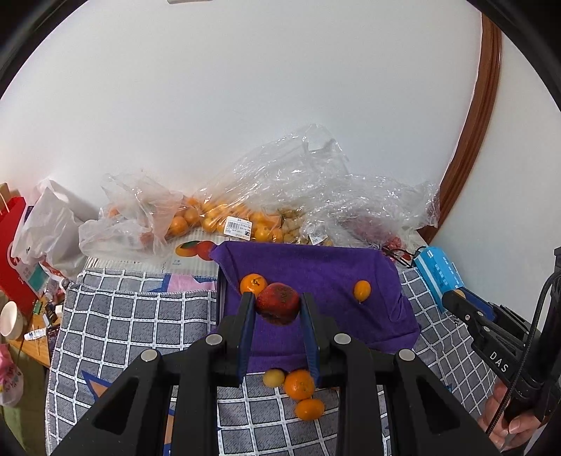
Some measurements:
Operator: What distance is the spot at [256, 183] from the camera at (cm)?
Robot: 39.4 centimetres.
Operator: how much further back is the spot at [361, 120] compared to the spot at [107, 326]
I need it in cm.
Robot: 16.2 centimetres.
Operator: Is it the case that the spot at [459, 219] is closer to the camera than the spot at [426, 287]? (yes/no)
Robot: No.
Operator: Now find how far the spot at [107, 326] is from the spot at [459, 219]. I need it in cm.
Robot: 91.9 centimetres.
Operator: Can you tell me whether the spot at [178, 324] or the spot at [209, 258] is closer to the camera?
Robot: The spot at [178, 324].
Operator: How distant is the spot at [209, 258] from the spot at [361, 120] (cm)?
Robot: 43.0 centimetres.
